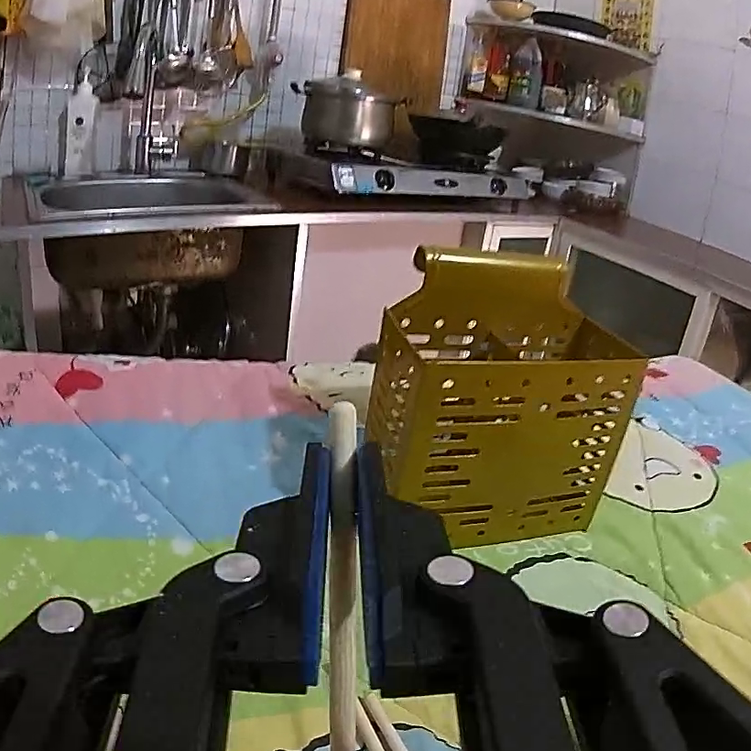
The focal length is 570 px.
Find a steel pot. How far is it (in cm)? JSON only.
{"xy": [343, 112], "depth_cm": 133.5}
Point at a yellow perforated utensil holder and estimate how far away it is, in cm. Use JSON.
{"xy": [502, 401], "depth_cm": 28.6}
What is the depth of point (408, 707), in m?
0.21
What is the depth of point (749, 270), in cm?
145.4
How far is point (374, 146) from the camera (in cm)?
139.4
